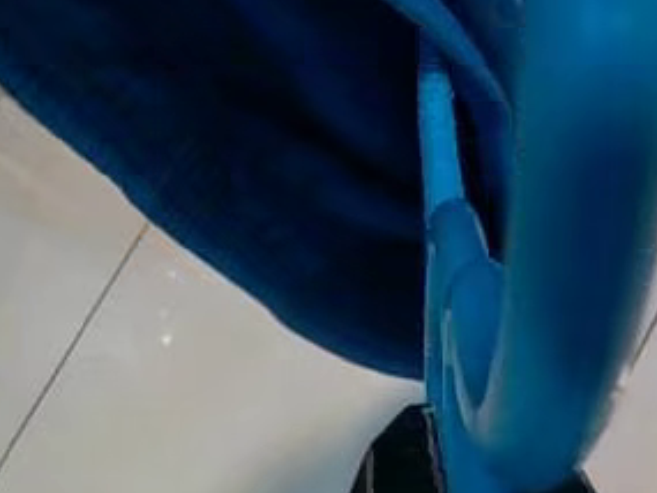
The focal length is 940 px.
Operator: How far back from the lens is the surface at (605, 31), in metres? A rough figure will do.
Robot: 0.07
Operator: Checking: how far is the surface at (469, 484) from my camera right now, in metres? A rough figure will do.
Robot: 0.07
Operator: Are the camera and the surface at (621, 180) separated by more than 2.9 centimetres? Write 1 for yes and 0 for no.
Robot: 1
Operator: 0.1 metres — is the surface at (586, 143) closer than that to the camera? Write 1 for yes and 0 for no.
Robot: 1
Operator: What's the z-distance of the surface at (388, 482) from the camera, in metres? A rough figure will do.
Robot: 0.08
